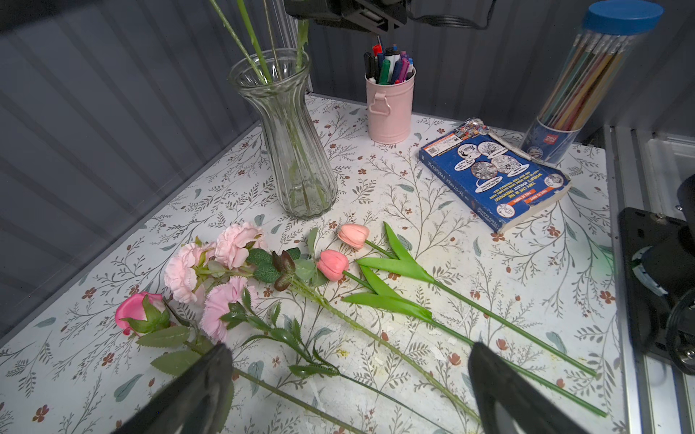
Operator: Give the true size of the blue book at (x=503, y=183) along its longest axis.
Robot: Roughly 7.7 inches at its longest.
